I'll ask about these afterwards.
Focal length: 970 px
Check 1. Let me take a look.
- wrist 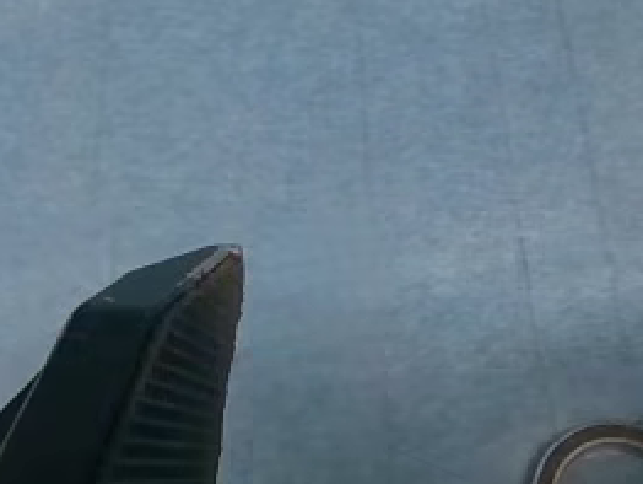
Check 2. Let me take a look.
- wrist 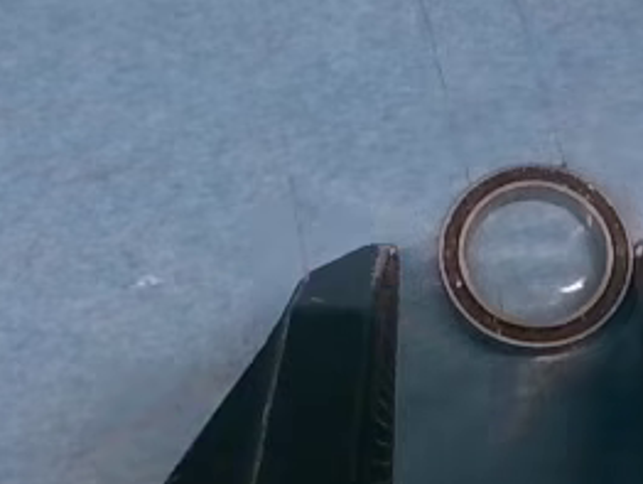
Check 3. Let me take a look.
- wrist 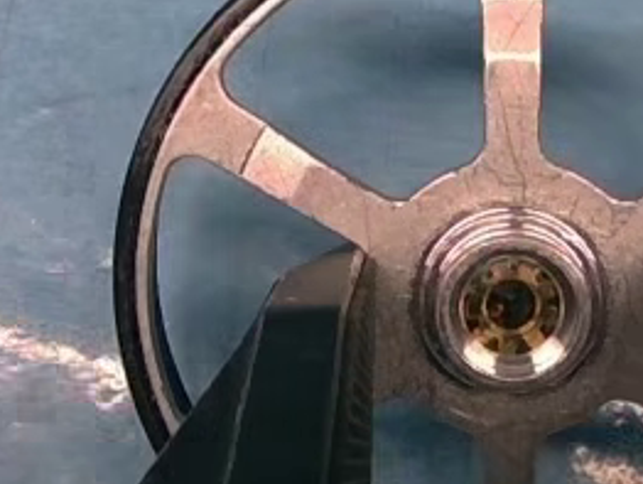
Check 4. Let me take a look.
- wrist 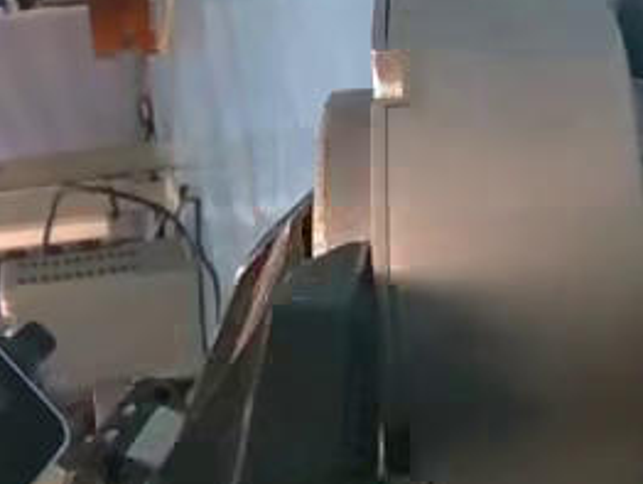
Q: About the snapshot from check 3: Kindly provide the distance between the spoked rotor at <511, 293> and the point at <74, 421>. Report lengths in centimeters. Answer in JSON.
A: {"answer_cm": 6.6}
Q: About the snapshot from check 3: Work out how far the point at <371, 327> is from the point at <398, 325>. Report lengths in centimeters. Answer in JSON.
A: {"answer_cm": 0.6}
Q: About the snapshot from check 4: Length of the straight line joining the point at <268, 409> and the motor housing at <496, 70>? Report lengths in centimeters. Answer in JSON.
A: {"answer_cm": 4.1}
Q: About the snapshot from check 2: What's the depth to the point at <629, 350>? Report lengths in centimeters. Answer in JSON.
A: {"answer_cm": 10.2}
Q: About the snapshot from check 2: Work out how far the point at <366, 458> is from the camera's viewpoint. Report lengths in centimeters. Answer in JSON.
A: {"answer_cm": 7.1}
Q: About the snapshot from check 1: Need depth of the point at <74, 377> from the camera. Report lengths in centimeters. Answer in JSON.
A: {"answer_cm": 7.5}
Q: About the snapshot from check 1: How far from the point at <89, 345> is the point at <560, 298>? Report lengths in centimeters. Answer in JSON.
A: {"answer_cm": 7.4}
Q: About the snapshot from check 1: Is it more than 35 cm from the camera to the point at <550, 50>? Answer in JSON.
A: {"answer": false}
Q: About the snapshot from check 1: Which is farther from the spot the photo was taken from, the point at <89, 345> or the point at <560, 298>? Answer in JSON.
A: {"answer": "point at <560, 298>"}
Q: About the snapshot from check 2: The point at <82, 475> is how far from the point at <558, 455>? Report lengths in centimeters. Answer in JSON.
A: {"answer_cm": 5.0}
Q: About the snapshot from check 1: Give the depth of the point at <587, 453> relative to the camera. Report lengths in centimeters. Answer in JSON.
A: {"answer_cm": 12.3}
